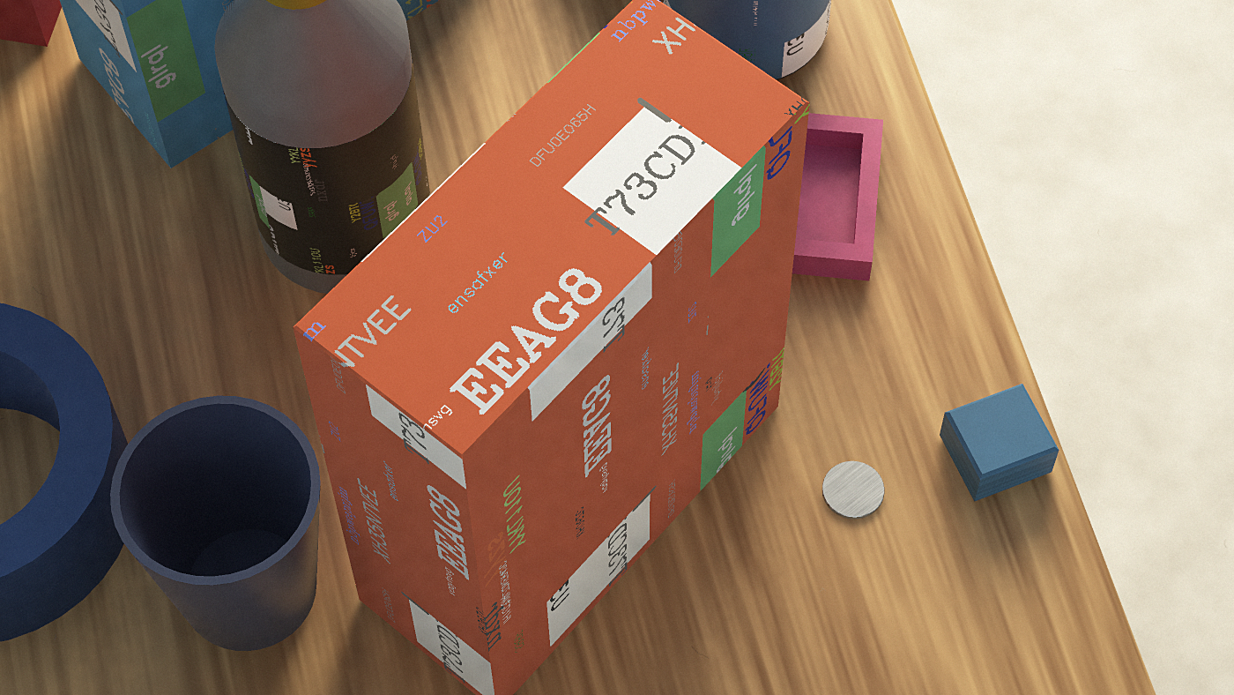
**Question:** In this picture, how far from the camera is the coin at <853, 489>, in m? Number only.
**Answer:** 0.913

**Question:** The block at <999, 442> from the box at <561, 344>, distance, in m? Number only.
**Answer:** 0.240

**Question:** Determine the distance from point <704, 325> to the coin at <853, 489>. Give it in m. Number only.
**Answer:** 0.135

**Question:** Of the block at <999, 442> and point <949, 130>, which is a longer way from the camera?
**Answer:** point <949, 130>

